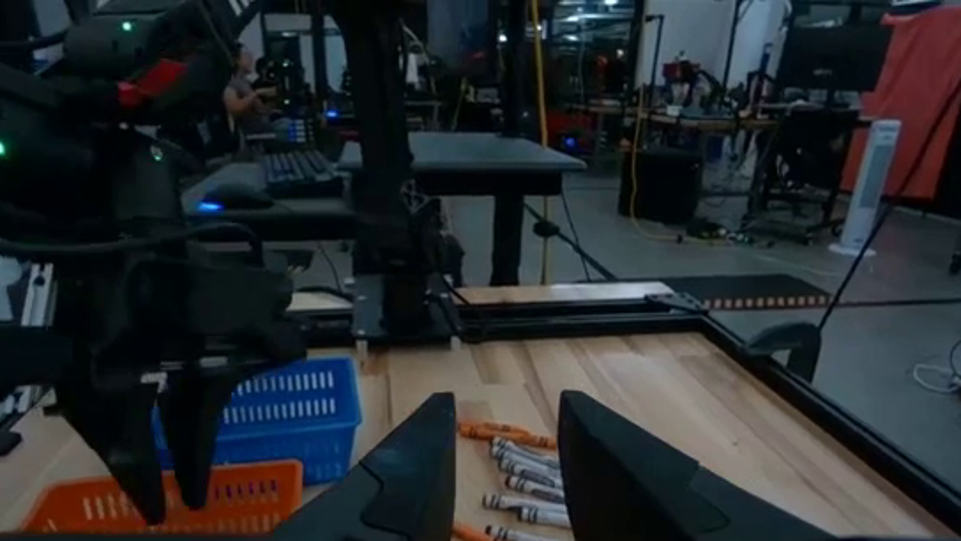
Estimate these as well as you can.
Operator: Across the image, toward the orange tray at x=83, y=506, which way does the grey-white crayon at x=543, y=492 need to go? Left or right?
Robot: Left.
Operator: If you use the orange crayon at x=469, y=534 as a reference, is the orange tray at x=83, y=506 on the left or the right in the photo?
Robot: Left.
